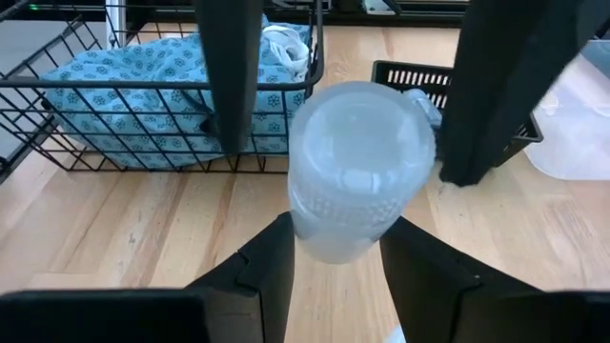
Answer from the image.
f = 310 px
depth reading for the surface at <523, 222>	273mm
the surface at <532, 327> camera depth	42mm
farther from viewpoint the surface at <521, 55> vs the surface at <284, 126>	the surface at <284, 126>
